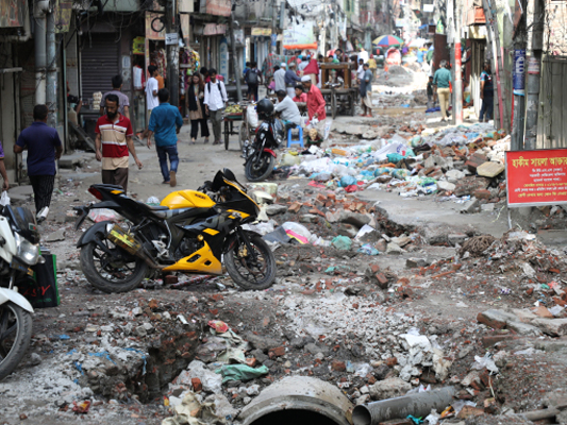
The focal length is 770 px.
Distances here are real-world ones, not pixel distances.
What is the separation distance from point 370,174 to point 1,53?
7.27 m

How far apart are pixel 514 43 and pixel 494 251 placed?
3.93 metres

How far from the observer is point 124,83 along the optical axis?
20.9 metres

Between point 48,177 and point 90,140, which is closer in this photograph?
point 48,177

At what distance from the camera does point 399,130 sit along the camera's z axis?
22.3 meters

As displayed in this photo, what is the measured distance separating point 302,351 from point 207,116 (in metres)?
13.8

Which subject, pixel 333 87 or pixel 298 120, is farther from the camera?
pixel 333 87

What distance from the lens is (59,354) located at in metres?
5.46

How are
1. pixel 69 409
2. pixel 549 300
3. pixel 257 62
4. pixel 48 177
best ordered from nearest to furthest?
pixel 69 409 < pixel 549 300 < pixel 48 177 < pixel 257 62

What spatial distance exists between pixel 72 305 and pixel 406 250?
478 centimetres

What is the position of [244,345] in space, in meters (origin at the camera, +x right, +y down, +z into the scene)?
(-0.33, 1.11, 6.42)

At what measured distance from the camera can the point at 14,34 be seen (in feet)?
40.3

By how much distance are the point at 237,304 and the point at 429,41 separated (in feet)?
199

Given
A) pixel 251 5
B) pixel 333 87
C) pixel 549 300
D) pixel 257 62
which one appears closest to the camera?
pixel 549 300

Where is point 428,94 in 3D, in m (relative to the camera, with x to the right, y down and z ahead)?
(5.95, -4.88, 31.48)

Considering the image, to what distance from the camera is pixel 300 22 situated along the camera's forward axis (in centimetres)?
4930

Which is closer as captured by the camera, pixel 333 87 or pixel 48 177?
pixel 48 177

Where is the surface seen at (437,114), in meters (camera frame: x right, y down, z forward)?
(5.55, -3.54, 27.53)

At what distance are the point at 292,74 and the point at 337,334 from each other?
73.2 feet

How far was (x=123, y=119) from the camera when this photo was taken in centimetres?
1063

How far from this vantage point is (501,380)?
5.29 metres

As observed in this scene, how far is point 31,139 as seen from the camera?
961 centimetres

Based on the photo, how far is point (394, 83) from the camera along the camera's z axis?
52478 mm
